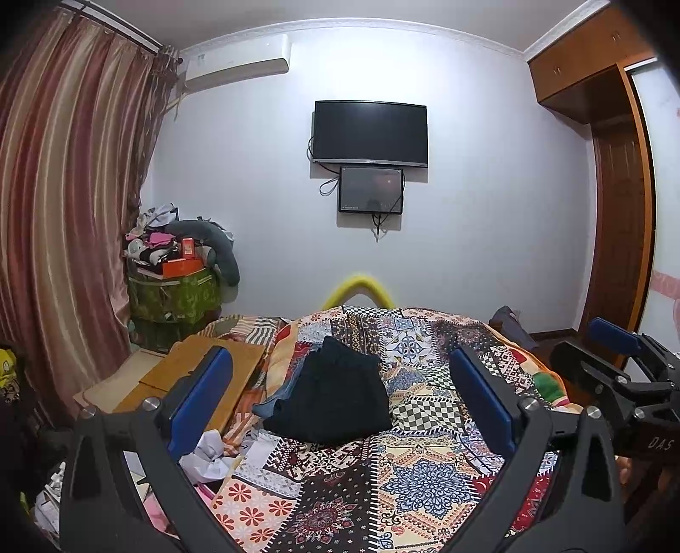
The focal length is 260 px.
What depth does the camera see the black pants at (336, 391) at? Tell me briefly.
Relative to the camera, the black pants at (336, 391) sits at a depth of 2.0 ft.

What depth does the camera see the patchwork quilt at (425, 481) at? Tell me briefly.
Relative to the camera, the patchwork quilt at (425, 481) sits at a depth of 0.9 ft.

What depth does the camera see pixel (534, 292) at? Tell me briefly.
Relative to the camera, pixel (534, 292) sits at a depth of 5.6 ft.

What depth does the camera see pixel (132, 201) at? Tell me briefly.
Relative to the camera, pixel (132, 201) sits at a depth of 4.6 ft.

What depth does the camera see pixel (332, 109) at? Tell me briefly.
Relative to the camera, pixel (332, 109) sits at a depth of 4.6 ft.

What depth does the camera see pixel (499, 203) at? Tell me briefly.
Relative to the camera, pixel (499, 203) sits at a depth of 5.1 ft.

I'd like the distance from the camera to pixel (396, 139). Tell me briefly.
Along the camera's viewing axis, pixel (396, 139) is 4.7 ft out.

